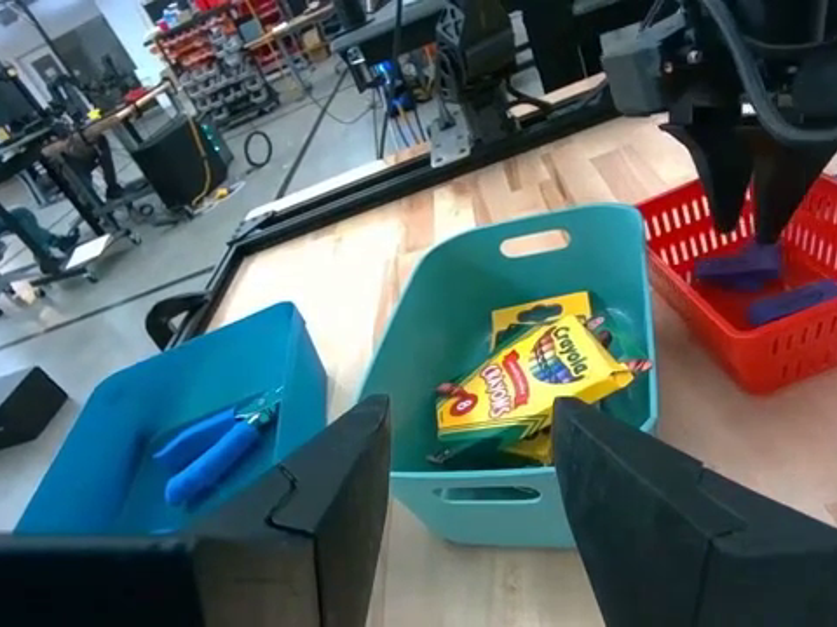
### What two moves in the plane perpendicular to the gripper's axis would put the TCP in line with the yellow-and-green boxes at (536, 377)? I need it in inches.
2.0 right; 3.0 down

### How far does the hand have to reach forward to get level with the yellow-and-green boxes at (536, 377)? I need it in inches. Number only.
6.8

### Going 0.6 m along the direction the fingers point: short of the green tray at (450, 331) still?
No.

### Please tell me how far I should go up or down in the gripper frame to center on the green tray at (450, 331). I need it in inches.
3.3 down

